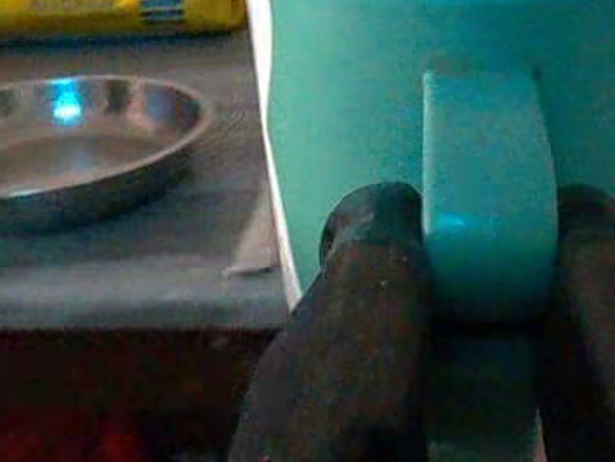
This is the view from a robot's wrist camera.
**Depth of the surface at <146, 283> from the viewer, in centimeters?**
Maybe 29.6 cm.

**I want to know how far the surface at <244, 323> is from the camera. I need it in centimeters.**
About 29.1 cm.

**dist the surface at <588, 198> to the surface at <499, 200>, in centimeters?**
Just about 2.1 cm.

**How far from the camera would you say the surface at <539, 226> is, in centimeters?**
Roughly 7.2 cm.

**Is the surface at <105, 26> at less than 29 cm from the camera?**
No.

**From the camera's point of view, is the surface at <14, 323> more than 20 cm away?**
Yes.

